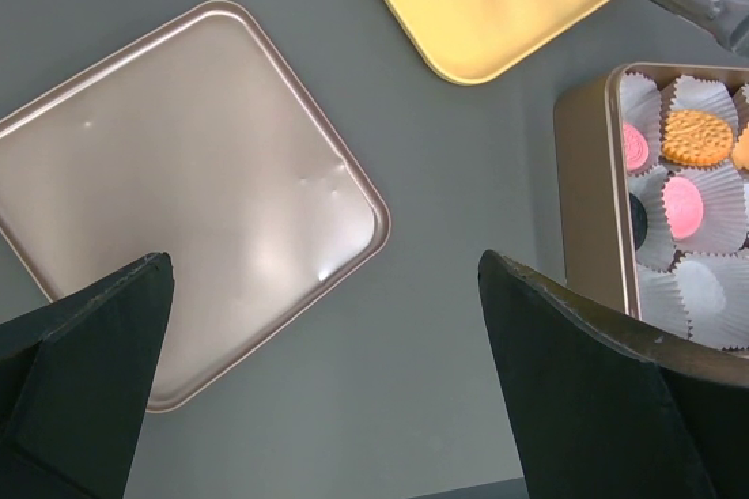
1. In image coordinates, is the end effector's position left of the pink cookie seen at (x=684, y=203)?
Yes.
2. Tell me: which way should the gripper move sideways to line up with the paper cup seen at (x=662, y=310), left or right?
right
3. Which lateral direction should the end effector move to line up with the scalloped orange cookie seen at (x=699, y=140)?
right
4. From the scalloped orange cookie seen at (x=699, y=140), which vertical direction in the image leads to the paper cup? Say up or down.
down
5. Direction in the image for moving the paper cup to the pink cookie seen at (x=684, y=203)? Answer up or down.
up
